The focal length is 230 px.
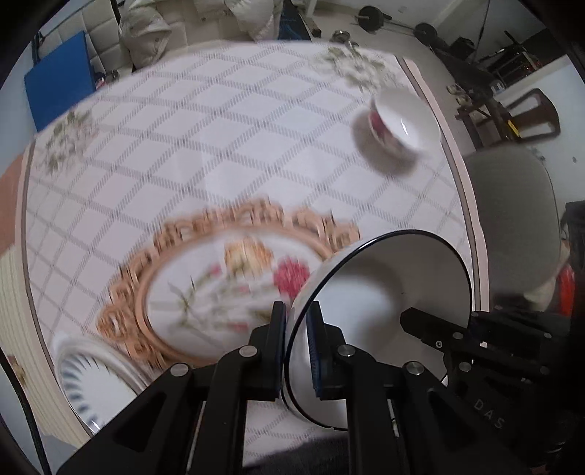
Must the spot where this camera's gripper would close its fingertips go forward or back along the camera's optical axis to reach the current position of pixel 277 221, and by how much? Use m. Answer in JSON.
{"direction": "forward", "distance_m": 0.122}

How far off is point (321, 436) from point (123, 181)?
45.4cm

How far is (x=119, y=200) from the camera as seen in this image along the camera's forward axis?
0.714ft

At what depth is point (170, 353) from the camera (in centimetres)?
22.2

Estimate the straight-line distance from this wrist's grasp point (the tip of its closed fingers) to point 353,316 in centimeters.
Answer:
3.7

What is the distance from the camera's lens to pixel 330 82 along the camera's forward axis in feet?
0.90

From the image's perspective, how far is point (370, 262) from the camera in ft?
0.41

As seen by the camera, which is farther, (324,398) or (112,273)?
(112,273)

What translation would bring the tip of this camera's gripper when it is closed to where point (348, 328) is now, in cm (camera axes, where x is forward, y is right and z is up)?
(0.3, 3.5, -1.6)

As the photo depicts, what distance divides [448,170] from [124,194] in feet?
1.63

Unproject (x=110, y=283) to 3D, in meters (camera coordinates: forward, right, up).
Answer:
(0.212, -0.230, -0.044)

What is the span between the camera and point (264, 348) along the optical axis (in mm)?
82

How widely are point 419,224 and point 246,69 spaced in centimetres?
34.7

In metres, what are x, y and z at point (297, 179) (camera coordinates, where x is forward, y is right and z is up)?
(0.258, 0.004, 0.082)

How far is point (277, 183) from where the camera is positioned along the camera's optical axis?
25.4 cm

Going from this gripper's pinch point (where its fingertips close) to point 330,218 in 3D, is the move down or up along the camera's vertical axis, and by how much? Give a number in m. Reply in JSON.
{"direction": "up", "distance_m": 0.070}

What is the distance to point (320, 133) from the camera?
26.7 cm

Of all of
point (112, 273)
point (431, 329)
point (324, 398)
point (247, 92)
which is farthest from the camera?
point (247, 92)

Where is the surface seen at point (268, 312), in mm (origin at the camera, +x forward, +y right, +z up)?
(246, -29, -73)

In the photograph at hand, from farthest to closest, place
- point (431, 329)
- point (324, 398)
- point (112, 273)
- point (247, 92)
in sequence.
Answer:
point (247, 92), point (112, 273), point (431, 329), point (324, 398)

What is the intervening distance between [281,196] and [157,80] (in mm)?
287

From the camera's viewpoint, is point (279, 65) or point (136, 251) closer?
point (136, 251)

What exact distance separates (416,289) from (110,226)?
0.33 meters

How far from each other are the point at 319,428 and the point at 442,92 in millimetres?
2272

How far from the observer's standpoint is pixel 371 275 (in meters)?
0.13

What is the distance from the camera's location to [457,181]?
1.019 feet
